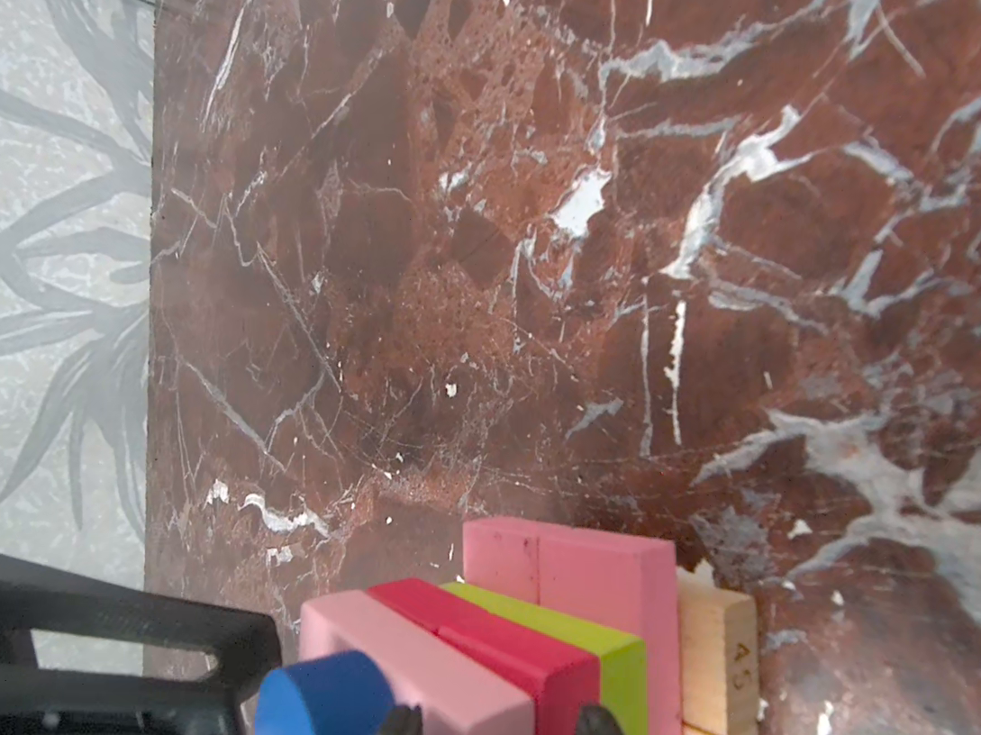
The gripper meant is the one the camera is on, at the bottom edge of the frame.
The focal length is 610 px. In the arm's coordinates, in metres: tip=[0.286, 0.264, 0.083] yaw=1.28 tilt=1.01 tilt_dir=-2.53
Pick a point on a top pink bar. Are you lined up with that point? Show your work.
Top pink bar: at (594, 575)
Spot straight below the gripper: (490, 731)
Error right in the image ≈ -0.014 m, ignoring height (the point only appears right of the landing spot because of the viewpoint)
Error up in the image ≈ 0.015 m
Image right, in the arm's axes = (cos(yaw), sin(yaw)) = (cos(1.28), sin(1.28)) = (0.287, 0.958)
Image up, in the arm's axes = (-sin(yaw), cos(yaw)) = (-0.958, 0.287)
Move = error right × image right + error up × image up = -0.014 × (0.287, 0.958) + 0.015 × (-0.958, 0.287) = (-0.018, -0.009) m
New position = tip + move = (0.286, 0.264) + (-0.018, -0.009) = (0.268, 0.255) m
Distance to move = √((-0.018)² + (-0.009)²) = 0.02012 m
Lined up (within 0.02 m)? 0.02012 ≥ 0.02, so no
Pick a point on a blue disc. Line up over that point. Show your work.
Blue disc: at (323, 710)
Spot straight below the gripper: (490, 731)
Error right in the image ≈ -0.020 m
Error up in the image ≈ 0.001 m
Image right, in the arm's axes = (cos(yaw), sin(yaw)) = (cos(1.28), sin(1.28)) = (0.287, 0.958)
Image up, in the arm's axes = (-sin(yaw), cos(yaw)) = (-0.958, 0.287)
Move = error right × image right + error up × image up = -0.020 × (0.287, 0.958) + 0.001 × (-0.958, 0.287) = (-0.007, -0.019) m
New position = tip + move = (0.286, 0.264) + (-0.007, -0.019) = (0.279, 0.245) m
Distance to move = √((-0.007)² + (-0.019)²) = 0.02025 m
Lined up before moving (within 0.02 m)? 0.02025 ≥ 0.02, so no
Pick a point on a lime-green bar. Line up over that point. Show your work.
Lime-green bar: at (605, 642)
Spot straight below the gripper: (490, 731)
Error right in the image ≈ -0.003 m
Error up in the image ≈ 0.006 m
Image right, in the arm's axes = (cos(yaw), sin(yaw)) = (cos(1.28), sin(1.28)) = (0.287, 0.958)
Image up, in the arm's axes = (-sin(yaw), cos(yaw)) = (-0.958, 0.287)
Move = error right × image right + error up × image up = -0.003 × (0.287, 0.958) + 0.006 × (-0.958, 0.287) = (-0.007, -0.001) m
New position = tip + move = (0.286, 0.264) + (-0.007, -0.001) = (0.279, 0.263) m
Distance to move = √((-0.007)² + (-0.001)²) = 0.007 m
Lined up before moving (within 0.02 m)? 0.007 < 0.02, so yes
